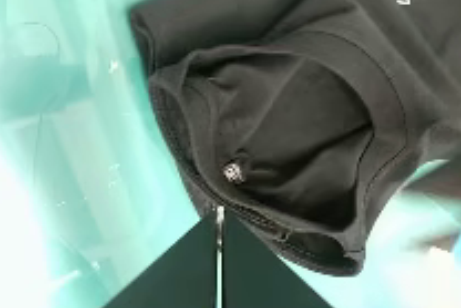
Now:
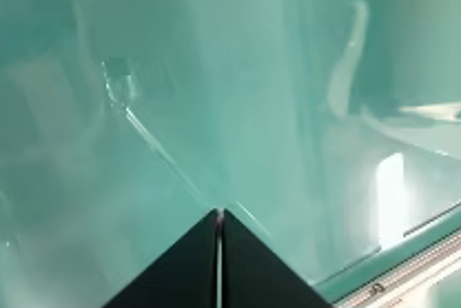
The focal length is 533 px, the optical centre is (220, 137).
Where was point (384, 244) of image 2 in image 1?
out of view
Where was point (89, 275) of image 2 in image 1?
out of view
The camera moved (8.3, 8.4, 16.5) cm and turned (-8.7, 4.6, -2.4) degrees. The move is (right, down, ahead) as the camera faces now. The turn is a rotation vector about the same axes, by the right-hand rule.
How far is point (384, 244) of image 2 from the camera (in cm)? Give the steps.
Same point in image 1: out of view, so can't triangulate
Depth by eye ≈ 43.1 cm
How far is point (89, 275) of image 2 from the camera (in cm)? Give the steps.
Same point in image 1: out of view, so can't triangulate
Depth by eye ≈ 32.1 cm
